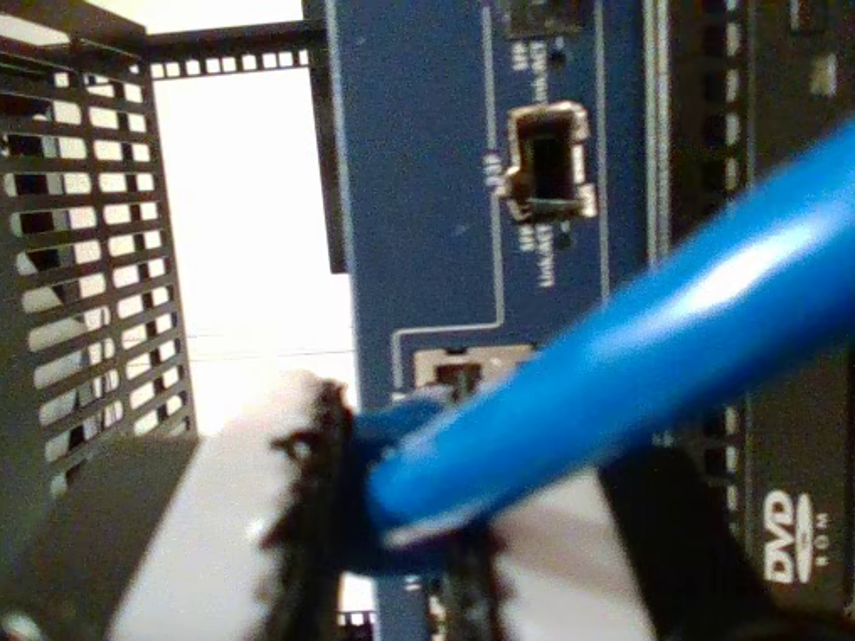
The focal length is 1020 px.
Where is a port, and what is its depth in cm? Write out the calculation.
Pixel: (549, 189)
Edges: (540, 105), (550, 219)
Span in pixels = sqrt((550 - 540)^2 + (219 - 105)^2) = 114 px
Physical span: about 1.6 cm
Depth = focal length * physical span / span in pixels = 1020 * 1.6 / 114 = 14.3 cm
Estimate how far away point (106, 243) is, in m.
0.448
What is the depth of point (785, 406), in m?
0.142
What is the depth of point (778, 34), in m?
0.132
